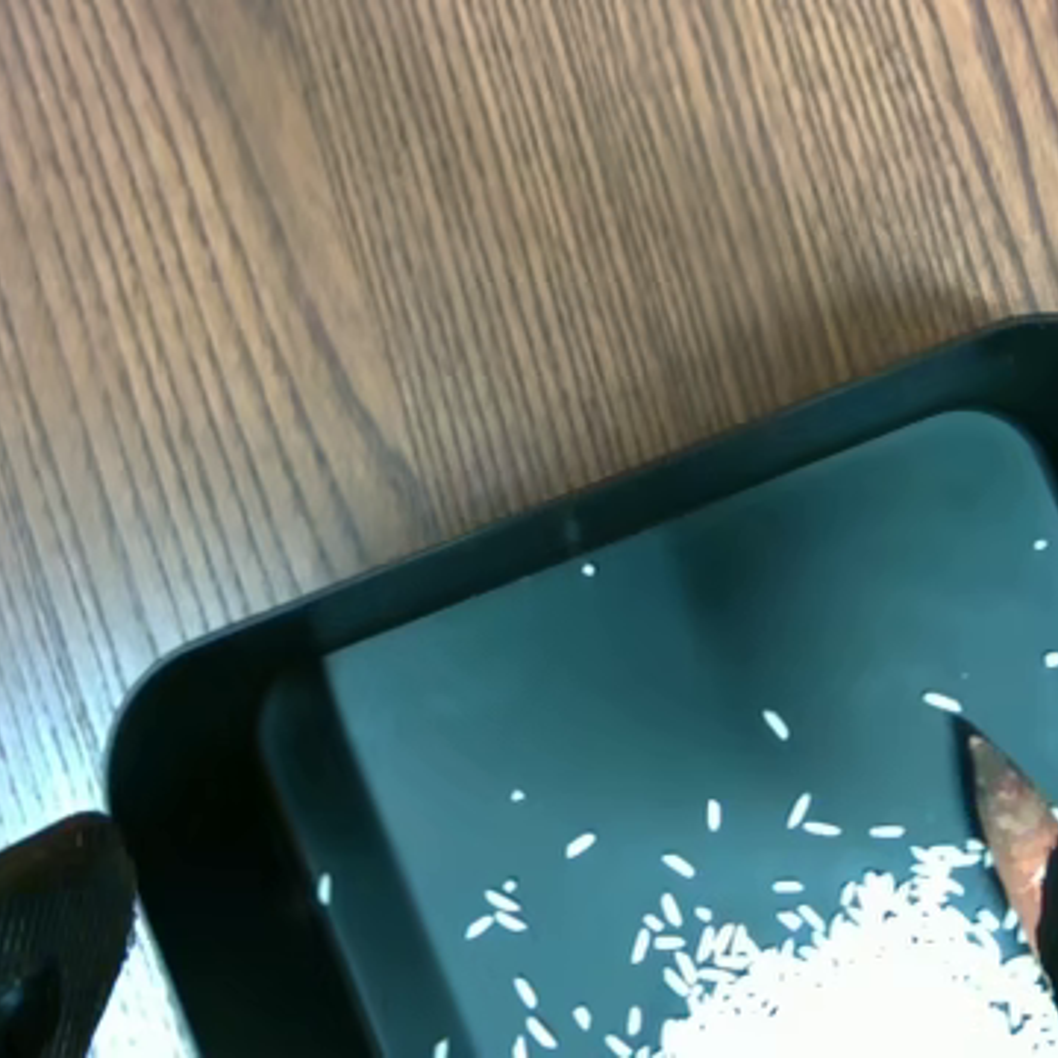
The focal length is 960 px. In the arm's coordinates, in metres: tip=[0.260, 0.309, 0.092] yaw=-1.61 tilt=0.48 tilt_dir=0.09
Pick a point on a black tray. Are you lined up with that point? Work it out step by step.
Black tray: at (230, 706)
Going straight down, the gripper lands at: (617, 710)
Error right in the image ~ -0.076 m
Error up in the image ~ 0.001 m
Image right, in the arm's axes = (cos(yaw), sin(yaw)) = (cos(-1.61), sin(-1.61)) = (-0.039, -0.999)
Image up, in the arm's axes = (-sin(yaw), cos(yaw)) = (0.999, -0.039)
Move = error right * image right + error up * image up = -0.076 * (-0.039, -0.999) + 0.001 * (0.999, -0.039) = (0.004, 0.076) m
New position = tip + move = (0.260, 0.309) + (0.004, 0.076) = (0.264, 0.385) m
Distance to move = sqrt(0.004**2 + 0.076**2) = 0.076 m
Lined up (within 0.02 m)? 0.076 >= 0.02, so no
